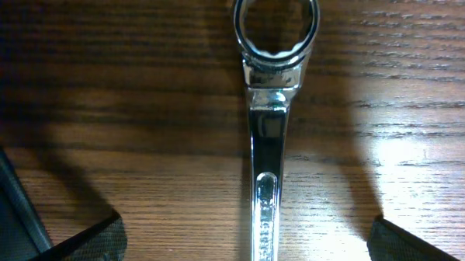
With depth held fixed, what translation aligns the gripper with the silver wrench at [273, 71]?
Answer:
right 0.7 cm / up 6.0 cm
